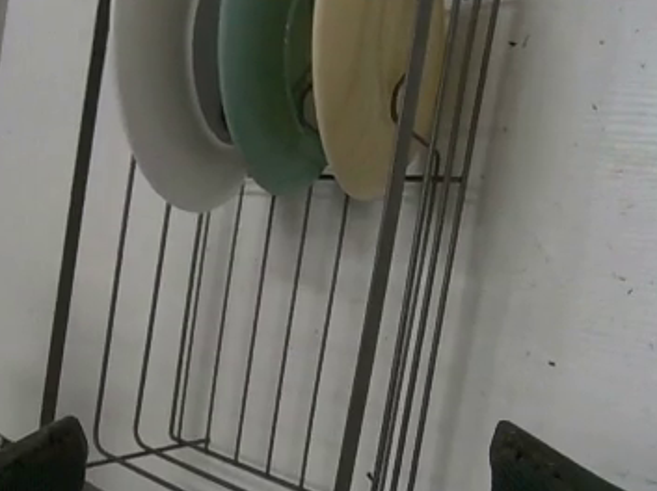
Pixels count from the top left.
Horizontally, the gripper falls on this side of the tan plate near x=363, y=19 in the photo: left
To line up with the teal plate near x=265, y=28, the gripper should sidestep left.
